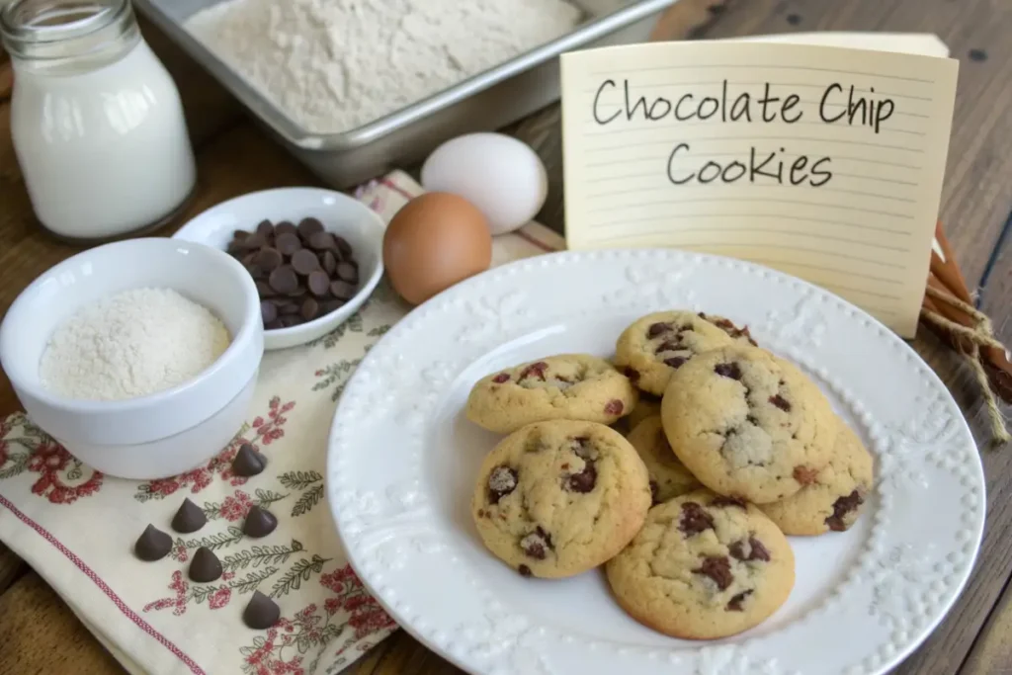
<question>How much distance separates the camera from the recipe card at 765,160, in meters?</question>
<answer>Roughly 0.587 m</answer>
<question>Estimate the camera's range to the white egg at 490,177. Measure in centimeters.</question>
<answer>Roughly 61.1 cm</answer>
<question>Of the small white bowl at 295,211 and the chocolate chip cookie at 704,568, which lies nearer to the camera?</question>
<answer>The chocolate chip cookie</answer>
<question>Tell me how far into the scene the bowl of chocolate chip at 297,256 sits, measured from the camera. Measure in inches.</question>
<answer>Roughly 23.0 in</answer>
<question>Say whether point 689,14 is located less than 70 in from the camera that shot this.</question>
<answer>Yes</answer>
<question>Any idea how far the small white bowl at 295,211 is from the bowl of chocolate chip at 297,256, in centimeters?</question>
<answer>Roughly 4.0 cm</answer>
